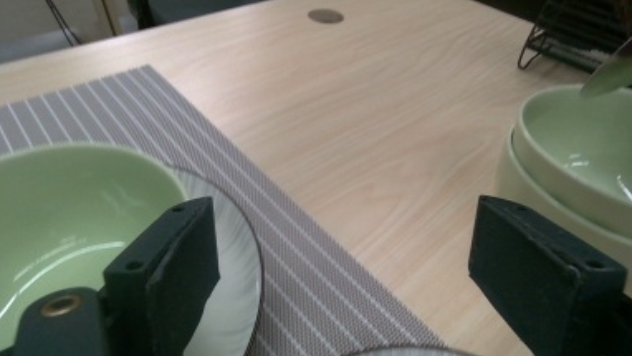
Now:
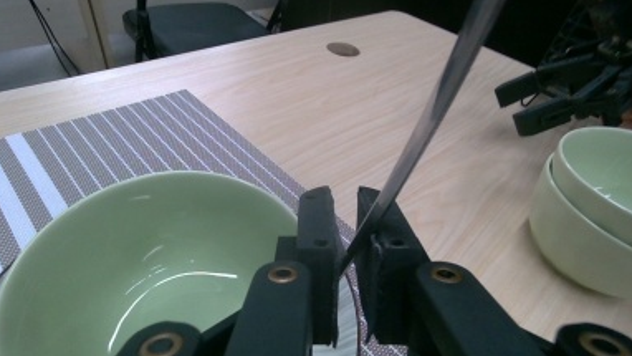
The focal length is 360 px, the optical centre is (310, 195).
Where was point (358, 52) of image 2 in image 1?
[341, 18]
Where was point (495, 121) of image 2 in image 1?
[484, 87]
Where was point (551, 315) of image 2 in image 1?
hidden
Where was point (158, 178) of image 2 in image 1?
[46, 151]
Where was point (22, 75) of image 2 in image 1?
hidden
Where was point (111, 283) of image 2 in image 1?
[7, 261]
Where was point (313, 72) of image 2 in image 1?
[288, 41]
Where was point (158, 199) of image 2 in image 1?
[52, 174]
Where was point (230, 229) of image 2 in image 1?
[135, 205]
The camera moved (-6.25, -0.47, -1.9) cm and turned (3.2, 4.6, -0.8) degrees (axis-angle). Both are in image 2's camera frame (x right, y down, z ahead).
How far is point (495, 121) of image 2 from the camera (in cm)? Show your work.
Same point in image 1: (484, 87)
Lens distortion: small
With the camera's turn undone = (484, 87) rotated by (-3.2, -4.6, 0.8) degrees = (449, 114)
Shift in x = 449 − 495 = -46 px
Pixels from centre = 449 − 310 = 139 px
Depth = (focal length × move right − pixels from centre × move ahead) / shift = (360 × (-6.25) − 139 × (-1.9)) / (-46) = (-2250 − (-264.1)) / (-46) = -1985.9 / (-46) = 43.2 cm
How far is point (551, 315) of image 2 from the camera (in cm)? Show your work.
Same point in image 1: hidden, so can't triangulate
Depth ≈ 24.4 cm
